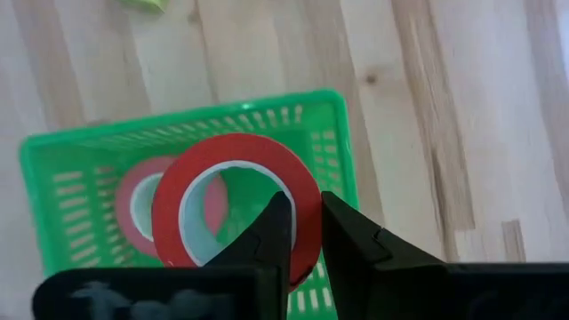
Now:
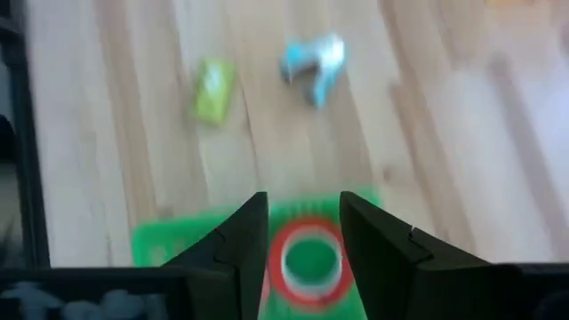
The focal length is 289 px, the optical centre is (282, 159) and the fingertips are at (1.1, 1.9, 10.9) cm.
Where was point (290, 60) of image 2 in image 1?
out of view
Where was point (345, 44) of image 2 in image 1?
out of view
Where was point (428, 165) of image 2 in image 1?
[422, 69]
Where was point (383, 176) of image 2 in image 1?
[367, 79]
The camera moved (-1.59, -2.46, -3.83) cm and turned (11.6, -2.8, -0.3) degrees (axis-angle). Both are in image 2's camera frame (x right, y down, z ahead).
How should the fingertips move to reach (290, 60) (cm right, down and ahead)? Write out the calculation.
Match in image 1: out of view, so can't triangulate
Depth by eye ≈ 21.7 cm
Right of the camera = (x − centre x) × depth / focal length = (290 − 282) × 21.7 / 289 = 0.6 cm
Down from the camera = (y − centre y) × depth / focal length = (60 − 159) × 21.7 / 289 = -7.4 cm
Offset = (right, down, depth) − fingertips = (0.6, -7.4, 21.7) − (1.1, 1.9, 10.9) = (-0.5, -9.3, 10.8) cm
Between the fingers? no
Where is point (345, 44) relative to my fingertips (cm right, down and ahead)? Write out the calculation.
Match in image 1: out of view, so can't triangulate
Depth by eye ≈ 23.6 cm
Right of the camera = (x − centre x) × depth / focal length = (345 − 282) × 23.6 / 289 = 5.1 cm
Down from the camera = (y − centre y) × depth / focal length = (44 − 159) × 23.6 / 289 = -9.4 cm
Offset = (right, down, depth) − fingertips = (5.1, -9.4, 23.6) − (1.1, 1.9, 10.9) = (4.0, -11.3, 12.7) cm
Between the fingers? no
